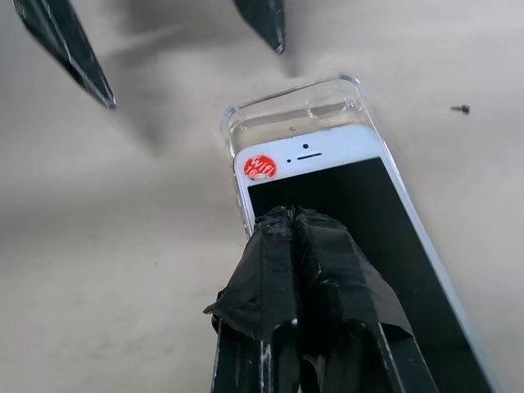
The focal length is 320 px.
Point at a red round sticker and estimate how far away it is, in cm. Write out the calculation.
Location: (259, 167)
Opposite edges: (243, 168), (276, 165)
Span in the image = √((276 − 243)² + (168 − 165)²) = 33 px
Actual span ≈ 1.2 cm
Depth = focal length × actual span / span in the image = 320 × 1.2 / 33 = 11.6 cm
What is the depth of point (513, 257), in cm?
11.2
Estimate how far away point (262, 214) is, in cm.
11.3
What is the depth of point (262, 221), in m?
0.088
